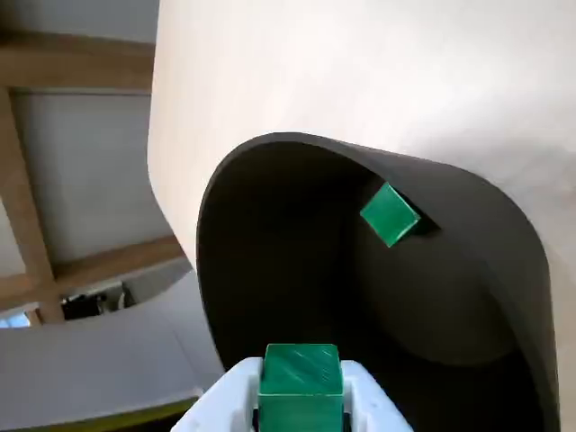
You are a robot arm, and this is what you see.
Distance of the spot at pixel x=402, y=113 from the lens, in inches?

5.0 inches

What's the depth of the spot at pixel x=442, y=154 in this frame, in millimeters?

119 millimeters

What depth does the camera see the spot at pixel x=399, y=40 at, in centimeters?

12.1 centimeters

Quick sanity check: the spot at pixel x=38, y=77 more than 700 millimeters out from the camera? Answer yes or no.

no

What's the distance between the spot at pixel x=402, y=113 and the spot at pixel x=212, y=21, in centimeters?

14.8 centimeters

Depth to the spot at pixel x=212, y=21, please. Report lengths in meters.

0.203 meters

